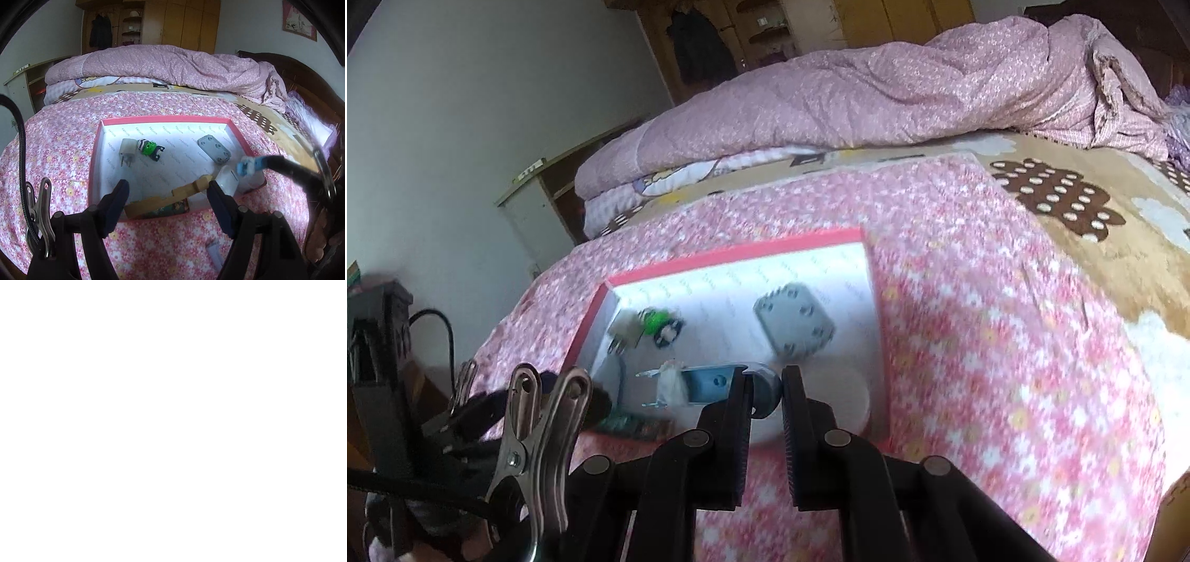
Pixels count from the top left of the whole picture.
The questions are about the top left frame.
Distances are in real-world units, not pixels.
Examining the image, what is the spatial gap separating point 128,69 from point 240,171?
2.147ft

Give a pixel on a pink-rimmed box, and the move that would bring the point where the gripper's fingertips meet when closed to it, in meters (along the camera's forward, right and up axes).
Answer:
(164, 117), offset (0.122, -0.005, 0.093)

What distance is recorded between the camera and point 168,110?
377 millimetres

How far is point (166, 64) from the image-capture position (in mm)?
607

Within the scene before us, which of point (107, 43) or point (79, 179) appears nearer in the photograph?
point (79, 179)

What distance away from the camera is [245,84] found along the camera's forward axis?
564mm

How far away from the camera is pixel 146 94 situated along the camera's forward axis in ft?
1.493

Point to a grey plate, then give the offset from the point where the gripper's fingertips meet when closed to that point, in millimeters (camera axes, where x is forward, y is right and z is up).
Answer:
[214,149], offset (118, 95, 30)

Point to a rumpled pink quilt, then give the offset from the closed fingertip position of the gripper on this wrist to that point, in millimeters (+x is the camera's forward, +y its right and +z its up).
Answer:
(173, 64), offset (480, 33, 480)

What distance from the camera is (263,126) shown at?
445 millimetres

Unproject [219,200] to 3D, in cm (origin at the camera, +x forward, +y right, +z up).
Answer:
(8.5, 3.8, -3.9)

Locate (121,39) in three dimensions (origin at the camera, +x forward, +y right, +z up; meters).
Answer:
(2.130, -1.025, 2.479)

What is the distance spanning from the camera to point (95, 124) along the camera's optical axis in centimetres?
28.3

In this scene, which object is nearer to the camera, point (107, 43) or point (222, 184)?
point (222, 184)

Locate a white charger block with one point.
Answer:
(227, 179)

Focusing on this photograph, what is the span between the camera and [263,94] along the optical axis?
683mm

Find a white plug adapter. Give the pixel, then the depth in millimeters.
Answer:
(127,148), 193 millimeters

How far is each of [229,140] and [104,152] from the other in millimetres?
263

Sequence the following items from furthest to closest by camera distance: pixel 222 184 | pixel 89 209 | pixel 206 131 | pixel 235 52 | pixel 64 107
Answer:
pixel 235 52, pixel 64 107, pixel 206 131, pixel 222 184, pixel 89 209

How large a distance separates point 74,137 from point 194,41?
9.963 feet

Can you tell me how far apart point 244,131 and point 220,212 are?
344mm

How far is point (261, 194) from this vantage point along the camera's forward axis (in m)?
0.202
